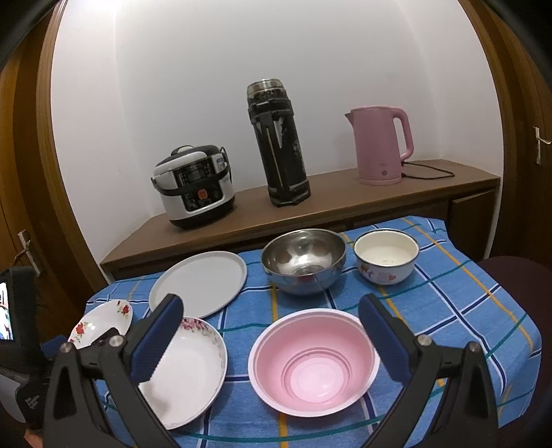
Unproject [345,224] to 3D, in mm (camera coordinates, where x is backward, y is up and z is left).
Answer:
(-471, 27, -179)

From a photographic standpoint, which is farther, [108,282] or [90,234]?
[108,282]

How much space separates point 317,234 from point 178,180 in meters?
0.362

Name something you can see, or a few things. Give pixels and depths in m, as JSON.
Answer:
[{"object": "rice cooker", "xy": [195, 186], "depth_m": 0.499}, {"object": "pink kettle", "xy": [381, 144], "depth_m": 0.495}, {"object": "pink plastic bowl", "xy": [314, 358], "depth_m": 0.202}, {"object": "wooden sideboard", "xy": [345, 203], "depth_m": 0.467}, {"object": "steel bowl", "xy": [304, 258], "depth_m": 0.353}, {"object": "white enamel bowl", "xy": [386, 255], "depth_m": 0.327}]

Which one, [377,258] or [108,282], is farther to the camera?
[108,282]

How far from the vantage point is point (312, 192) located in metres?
0.601

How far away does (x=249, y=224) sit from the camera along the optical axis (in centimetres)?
48.3

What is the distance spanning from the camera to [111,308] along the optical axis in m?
0.326

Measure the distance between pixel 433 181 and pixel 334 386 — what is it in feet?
2.050

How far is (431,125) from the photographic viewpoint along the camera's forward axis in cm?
69.9

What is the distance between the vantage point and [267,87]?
0.428m

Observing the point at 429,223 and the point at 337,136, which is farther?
the point at 337,136

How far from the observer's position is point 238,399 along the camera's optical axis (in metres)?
0.172

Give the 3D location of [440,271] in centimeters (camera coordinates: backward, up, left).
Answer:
(-25.4, -5.8, -27.5)

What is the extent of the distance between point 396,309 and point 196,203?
0.490 m

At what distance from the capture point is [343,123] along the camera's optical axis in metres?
0.727

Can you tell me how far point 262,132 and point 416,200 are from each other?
42.4cm

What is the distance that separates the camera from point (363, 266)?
0.278 meters
